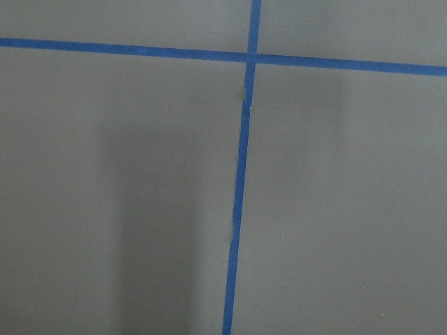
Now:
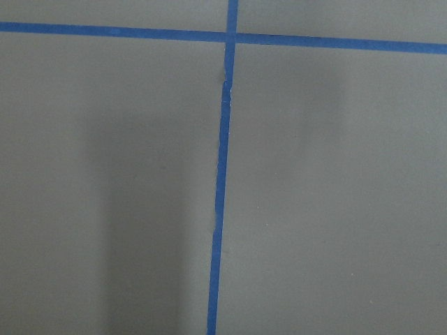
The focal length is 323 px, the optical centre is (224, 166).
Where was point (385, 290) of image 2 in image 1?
[396, 303]
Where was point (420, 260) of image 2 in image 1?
[431, 275]
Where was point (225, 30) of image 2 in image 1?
[246, 51]
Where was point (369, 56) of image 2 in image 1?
[383, 77]
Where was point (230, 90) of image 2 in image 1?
[249, 107]
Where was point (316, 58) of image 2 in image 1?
[332, 78]
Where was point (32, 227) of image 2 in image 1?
[57, 234]
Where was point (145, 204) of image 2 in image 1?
[166, 214]
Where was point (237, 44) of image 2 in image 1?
[257, 64]
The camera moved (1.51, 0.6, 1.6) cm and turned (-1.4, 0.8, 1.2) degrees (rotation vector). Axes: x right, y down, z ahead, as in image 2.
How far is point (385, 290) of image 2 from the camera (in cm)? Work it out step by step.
In image 1: (396, 303)
Lens distortion: small
With the camera's turn undone = (396, 303) rotated by (1.4, -0.8, -1.2) degrees = (391, 289)
Disparity in x = 391 - 385 = 6 px, too small to triangulate
Estimated depth ≈ 35.0 cm
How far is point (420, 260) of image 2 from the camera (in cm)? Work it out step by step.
In image 1: (431, 275)
Lens distortion: small
With the camera's turn undone = (431, 275) rotated by (1.4, -0.8, -1.2) degrees = (425, 261)
Disparity in x = 425 - 420 = 5 px, too small to triangulate
Estimated depth ≈ 34.7 cm
